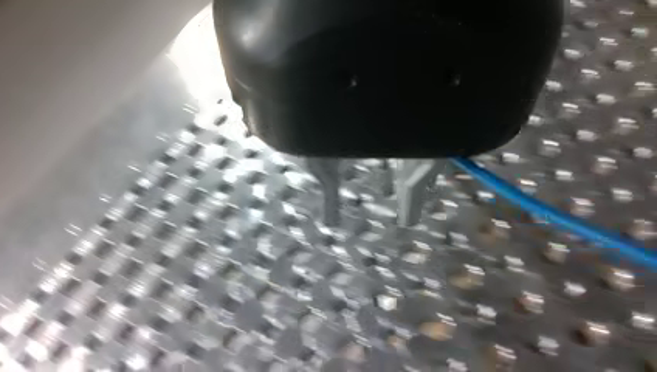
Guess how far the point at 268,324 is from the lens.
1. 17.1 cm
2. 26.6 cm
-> 1. 17.1 cm
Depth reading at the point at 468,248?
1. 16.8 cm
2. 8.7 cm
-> 1. 16.8 cm
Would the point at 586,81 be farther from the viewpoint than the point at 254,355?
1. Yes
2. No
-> 1. Yes
